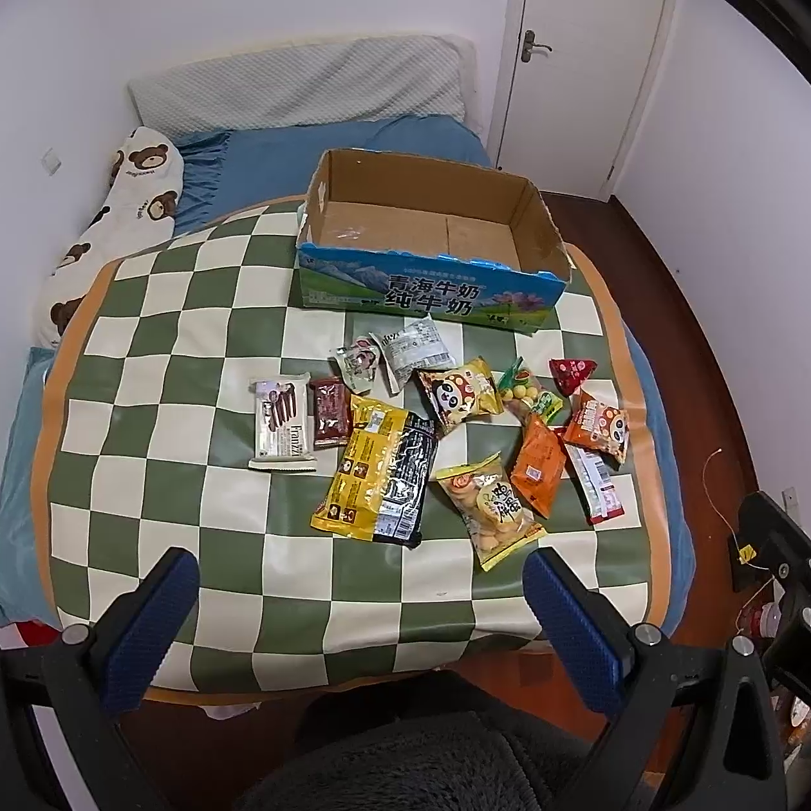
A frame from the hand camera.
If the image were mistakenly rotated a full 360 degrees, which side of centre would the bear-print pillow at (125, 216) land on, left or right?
Left
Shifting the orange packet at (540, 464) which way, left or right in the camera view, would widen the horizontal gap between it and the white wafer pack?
Right
